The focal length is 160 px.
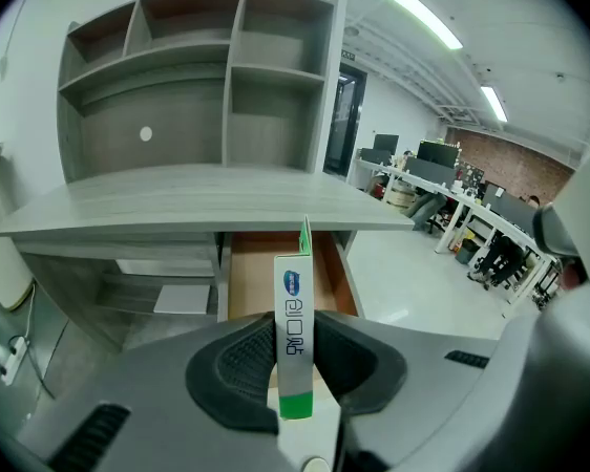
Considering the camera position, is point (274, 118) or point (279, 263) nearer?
point (279, 263)

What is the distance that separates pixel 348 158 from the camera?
3319mm

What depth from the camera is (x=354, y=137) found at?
3.037 metres

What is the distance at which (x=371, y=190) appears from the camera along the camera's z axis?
336.1 cm

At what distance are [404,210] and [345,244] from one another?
288.6cm

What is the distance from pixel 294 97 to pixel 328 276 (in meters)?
0.557

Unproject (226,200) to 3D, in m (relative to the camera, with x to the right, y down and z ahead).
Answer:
(-0.088, -0.045, 0.190)

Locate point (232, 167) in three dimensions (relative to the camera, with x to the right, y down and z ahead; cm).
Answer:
(-17.8, -19.9, 41.5)

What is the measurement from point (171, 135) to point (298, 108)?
436mm

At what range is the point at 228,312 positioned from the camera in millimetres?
181

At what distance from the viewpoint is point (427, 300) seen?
1.044 meters

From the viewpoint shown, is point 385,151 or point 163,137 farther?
point 385,151

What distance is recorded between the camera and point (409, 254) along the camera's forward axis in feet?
5.200

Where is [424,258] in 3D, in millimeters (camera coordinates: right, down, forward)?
(1504, 260, 1554)

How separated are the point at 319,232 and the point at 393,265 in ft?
4.662

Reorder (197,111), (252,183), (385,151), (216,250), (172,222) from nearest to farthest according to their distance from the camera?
(172,222) → (216,250) → (252,183) → (197,111) → (385,151)

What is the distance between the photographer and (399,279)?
122.7 centimetres

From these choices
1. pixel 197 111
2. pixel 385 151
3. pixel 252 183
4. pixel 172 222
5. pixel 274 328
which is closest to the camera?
pixel 274 328

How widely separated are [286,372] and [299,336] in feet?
0.101

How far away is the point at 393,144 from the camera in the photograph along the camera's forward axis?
2335 mm

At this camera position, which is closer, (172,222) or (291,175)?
(172,222)

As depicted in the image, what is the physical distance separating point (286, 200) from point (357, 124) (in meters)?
3.775

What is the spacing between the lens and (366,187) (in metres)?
3.511
